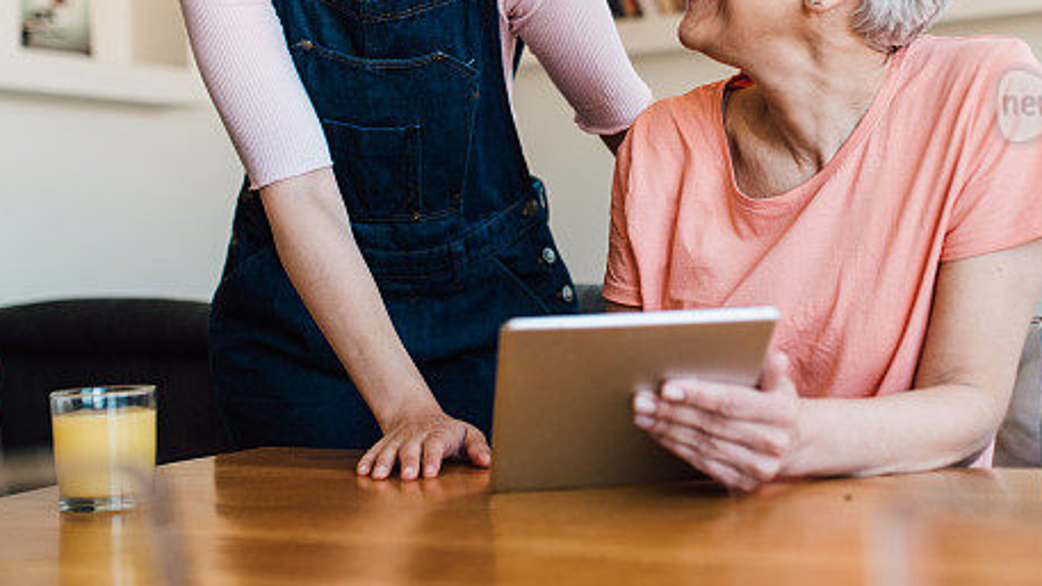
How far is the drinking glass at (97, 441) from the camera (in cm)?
121.3
